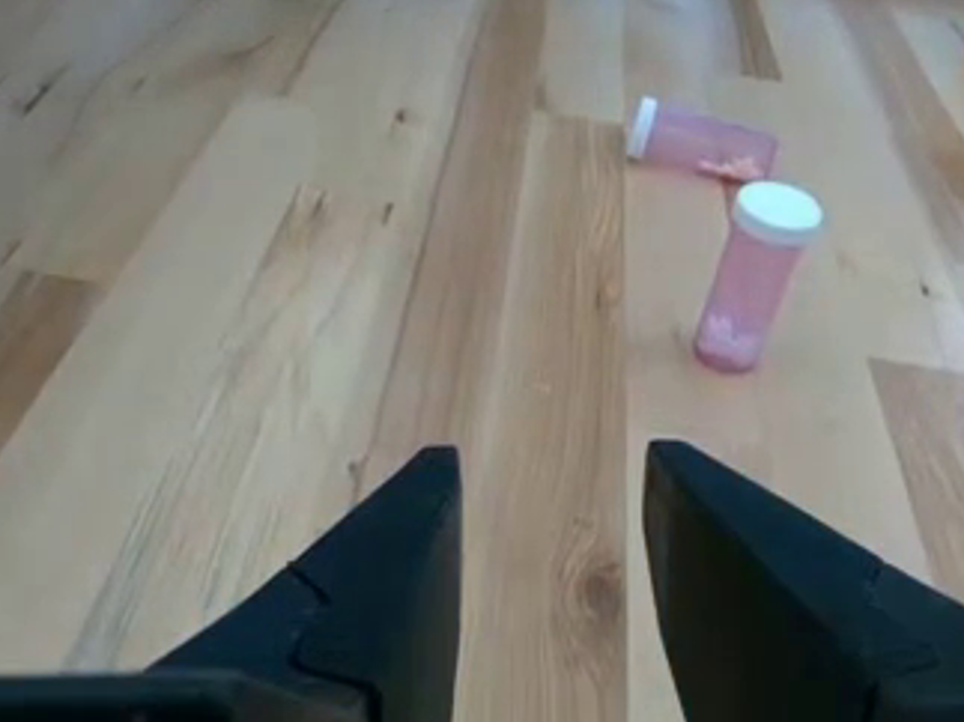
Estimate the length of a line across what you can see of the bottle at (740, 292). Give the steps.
Real size ≈ 6.6 cm
Edge pixels: (707, 365), (789, 186)
Size in pixels = √((789 - 707)² + (365 - 186)²) = 197 px
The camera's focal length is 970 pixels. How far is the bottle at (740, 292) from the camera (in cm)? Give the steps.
Distance from the camera = focal length · real size / size in pixels = 970 · 6.6 / 197 = 32.5 cm
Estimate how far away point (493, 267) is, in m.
0.360
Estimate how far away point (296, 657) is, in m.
0.061
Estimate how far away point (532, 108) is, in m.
0.461
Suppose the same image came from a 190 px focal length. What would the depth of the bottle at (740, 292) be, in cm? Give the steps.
Distance from the camera = focal length · real size / size in pixels = 190 · 6.6 / 197 = 6.4 cm
